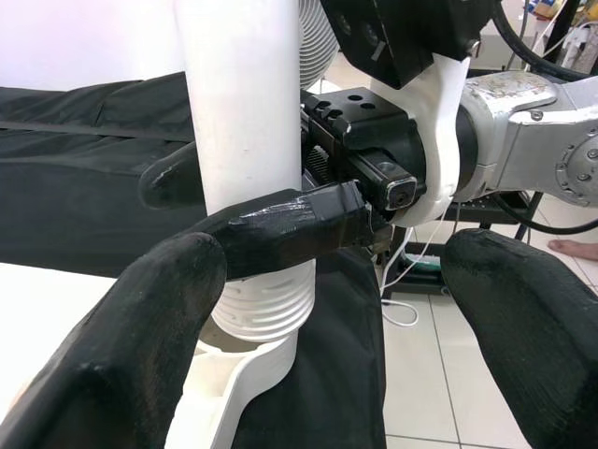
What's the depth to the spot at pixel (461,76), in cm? The depth is 13.2 centimeters.
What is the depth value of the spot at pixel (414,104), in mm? Roughly 146 millimeters.
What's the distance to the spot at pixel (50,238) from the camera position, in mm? Looks like 276 millimeters.
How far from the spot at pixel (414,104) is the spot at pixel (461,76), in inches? About 0.8 inches, straight-line.
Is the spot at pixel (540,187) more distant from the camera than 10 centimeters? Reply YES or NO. YES.
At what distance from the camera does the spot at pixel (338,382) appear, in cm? 20.8 centimeters or so.
